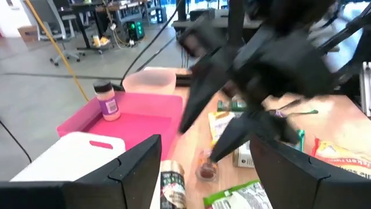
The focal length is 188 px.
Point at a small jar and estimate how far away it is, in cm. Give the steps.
Pixel: (173, 185)
Endpoints: (160, 184), (184, 184)
Size in the image = 184 - 160 = 24 px
True size ≈ 4.0 cm
Depth = focal length · true size / size in the image = 188 · 4.0 / 24 = 31.3 cm
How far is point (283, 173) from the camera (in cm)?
7.5
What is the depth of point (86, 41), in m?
3.903
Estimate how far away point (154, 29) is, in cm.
516.8
